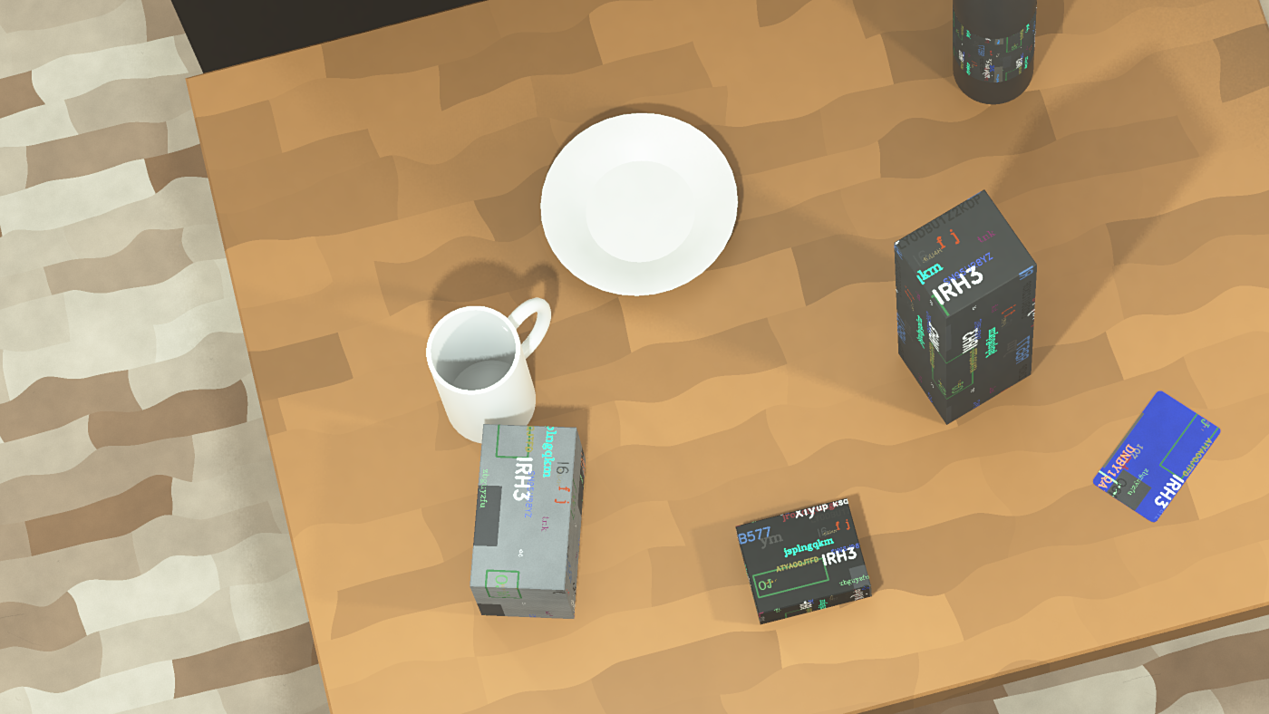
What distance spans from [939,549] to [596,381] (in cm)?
27.9

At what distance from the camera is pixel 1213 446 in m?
2.731

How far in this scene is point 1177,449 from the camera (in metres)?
2.731

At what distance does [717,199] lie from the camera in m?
2.812

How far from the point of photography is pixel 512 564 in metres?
2.664

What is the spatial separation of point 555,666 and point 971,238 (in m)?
0.436

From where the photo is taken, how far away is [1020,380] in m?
2.756

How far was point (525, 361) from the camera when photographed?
2.717 m

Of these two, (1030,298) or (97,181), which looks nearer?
(1030,298)

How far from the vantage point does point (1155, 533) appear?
8.897 ft

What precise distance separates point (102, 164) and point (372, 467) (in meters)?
0.979

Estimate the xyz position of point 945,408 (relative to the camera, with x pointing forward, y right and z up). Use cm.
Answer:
(271.9, 22.1, -3.6)

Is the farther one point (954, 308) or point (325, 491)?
point (325, 491)

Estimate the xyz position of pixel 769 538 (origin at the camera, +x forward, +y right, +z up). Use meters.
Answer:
(2.704, 0.095, -0.128)

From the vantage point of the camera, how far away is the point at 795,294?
2795 mm

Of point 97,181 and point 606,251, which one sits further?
point 97,181

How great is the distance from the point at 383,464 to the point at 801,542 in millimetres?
313
